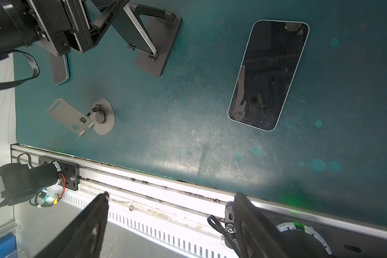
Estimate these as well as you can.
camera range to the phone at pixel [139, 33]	231 millimeters
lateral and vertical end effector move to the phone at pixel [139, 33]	Left by 42 millimeters, up by 78 millimeters
